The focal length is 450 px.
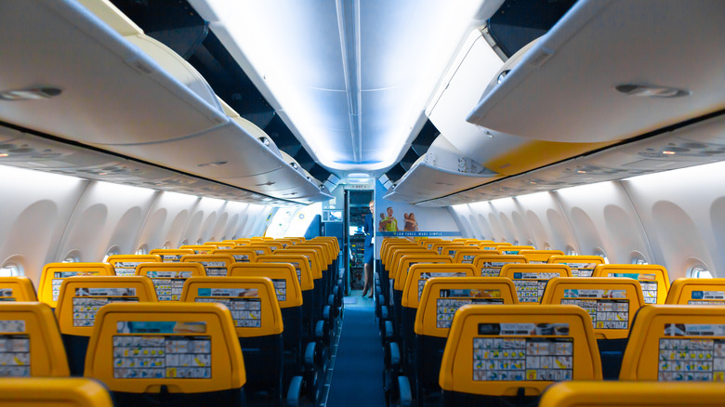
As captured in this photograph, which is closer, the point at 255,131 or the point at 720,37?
the point at 720,37

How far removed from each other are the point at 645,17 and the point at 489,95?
130 cm

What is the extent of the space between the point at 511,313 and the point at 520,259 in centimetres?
321

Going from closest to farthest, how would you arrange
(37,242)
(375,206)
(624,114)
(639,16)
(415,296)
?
(639,16)
(624,114)
(415,296)
(37,242)
(375,206)

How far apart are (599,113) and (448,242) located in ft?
20.3

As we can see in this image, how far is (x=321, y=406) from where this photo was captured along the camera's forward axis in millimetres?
5086

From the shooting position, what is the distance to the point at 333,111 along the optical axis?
7.68 metres

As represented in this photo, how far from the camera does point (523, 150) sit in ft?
16.5

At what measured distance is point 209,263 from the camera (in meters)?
4.88

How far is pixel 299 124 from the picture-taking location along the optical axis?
9039 millimetres

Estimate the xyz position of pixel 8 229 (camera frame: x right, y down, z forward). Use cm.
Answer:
(-403, 30, 513)

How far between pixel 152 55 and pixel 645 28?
330 centimetres

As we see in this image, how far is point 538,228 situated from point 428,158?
4.25 meters

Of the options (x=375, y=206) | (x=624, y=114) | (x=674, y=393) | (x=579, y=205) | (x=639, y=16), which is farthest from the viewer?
(x=375, y=206)

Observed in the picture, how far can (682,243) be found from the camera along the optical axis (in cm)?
575

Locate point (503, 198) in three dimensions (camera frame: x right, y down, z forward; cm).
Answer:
(363, -13, 1159)

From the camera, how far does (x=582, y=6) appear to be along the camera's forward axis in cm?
142

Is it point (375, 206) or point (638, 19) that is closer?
point (638, 19)

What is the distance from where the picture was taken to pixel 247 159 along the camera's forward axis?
17.6ft

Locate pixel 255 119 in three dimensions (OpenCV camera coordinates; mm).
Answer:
(-1823, -1428, 7645)

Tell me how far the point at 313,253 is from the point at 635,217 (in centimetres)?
461

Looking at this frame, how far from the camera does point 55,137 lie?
3521 millimetres

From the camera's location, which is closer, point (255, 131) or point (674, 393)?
point (674, 393)
